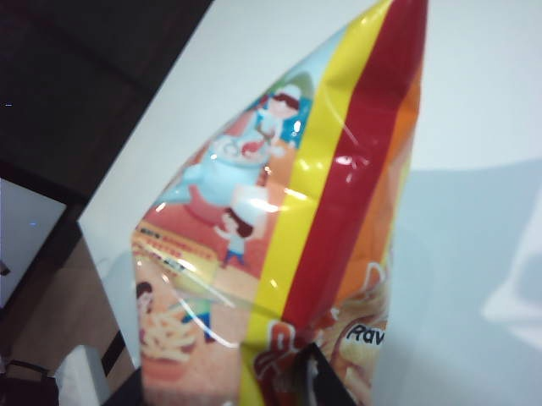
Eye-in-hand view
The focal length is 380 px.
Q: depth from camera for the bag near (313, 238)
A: 8.0 cm
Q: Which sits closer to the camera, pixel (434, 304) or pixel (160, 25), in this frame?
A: Pixel (434, 304)
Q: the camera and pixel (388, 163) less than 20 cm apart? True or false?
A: True
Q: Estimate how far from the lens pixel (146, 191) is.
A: 59.1 cm
